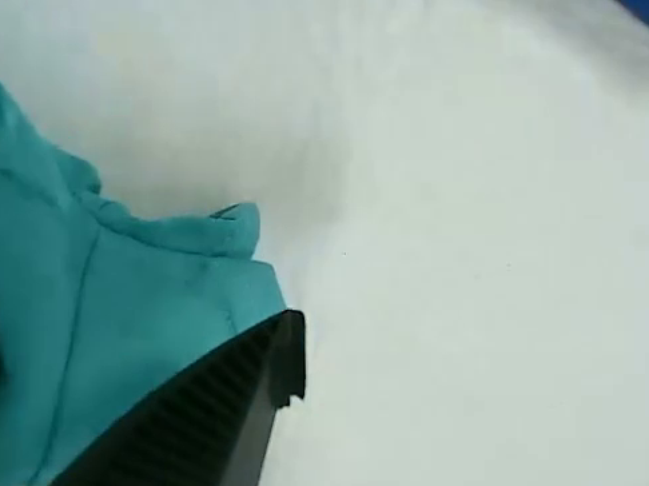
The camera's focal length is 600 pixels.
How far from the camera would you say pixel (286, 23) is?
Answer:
~16.9 cm.
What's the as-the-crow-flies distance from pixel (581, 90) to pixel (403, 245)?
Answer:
~8.2 cm.
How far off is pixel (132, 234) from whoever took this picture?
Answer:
~15.9 cm.
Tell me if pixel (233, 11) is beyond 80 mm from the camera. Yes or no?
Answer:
Yes.
